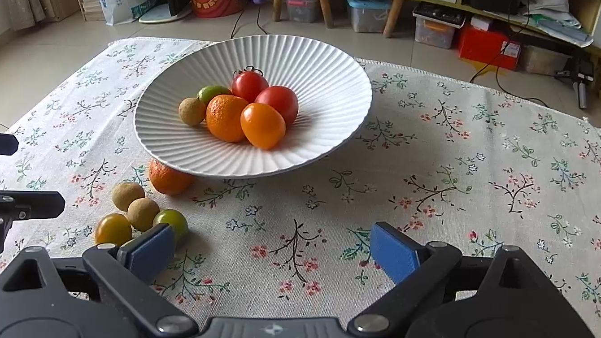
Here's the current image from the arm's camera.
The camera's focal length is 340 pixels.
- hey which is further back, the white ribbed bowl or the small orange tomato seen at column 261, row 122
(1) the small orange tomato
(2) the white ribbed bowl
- 2
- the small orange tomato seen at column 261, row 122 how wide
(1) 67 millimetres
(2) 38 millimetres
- 2
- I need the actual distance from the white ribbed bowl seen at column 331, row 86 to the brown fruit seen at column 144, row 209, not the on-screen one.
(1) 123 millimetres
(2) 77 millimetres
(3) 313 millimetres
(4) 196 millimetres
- 4
